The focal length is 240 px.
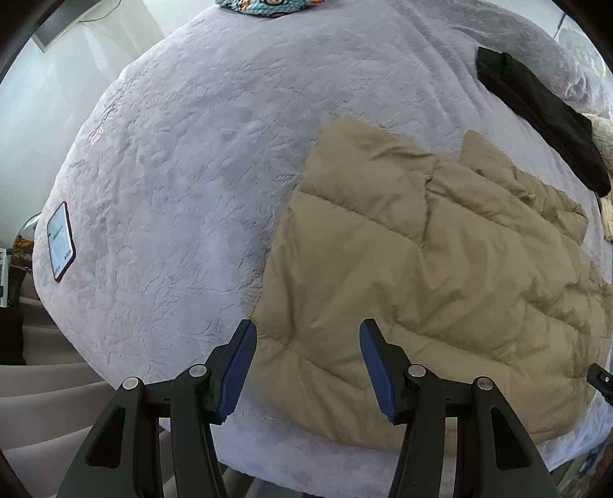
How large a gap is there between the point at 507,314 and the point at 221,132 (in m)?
0.43

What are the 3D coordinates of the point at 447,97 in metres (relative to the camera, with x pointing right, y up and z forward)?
(0.246, 0.273, 0.308)

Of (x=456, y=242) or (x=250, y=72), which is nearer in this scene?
(x=456, y=242)

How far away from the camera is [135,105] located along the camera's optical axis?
366 mm

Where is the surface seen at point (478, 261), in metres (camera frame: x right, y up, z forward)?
(0.160, -0.009, 0.183)

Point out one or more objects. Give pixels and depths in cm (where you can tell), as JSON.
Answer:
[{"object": "pale lavender plush blanket", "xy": [190, 184], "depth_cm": 28.7}, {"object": "phone", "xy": [61, 240]}, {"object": "tan quilted jacket", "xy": [440, 277], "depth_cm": 18.8}, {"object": "black garment", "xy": [545, 121]}]

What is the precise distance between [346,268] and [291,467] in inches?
9.53

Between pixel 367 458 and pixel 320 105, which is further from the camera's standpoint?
pixel 320 105

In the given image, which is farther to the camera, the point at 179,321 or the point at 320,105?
the point at 320,105

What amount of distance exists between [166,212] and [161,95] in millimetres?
320

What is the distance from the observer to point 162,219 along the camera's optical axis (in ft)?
0.90

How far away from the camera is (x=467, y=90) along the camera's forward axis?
31.4cm

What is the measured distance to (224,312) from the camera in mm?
240

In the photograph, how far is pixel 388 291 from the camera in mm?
194

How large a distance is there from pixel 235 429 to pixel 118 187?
39.4cm

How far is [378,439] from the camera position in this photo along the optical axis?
0.591ft

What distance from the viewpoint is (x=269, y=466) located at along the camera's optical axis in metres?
0.19

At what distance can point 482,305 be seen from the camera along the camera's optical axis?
0.17 metres
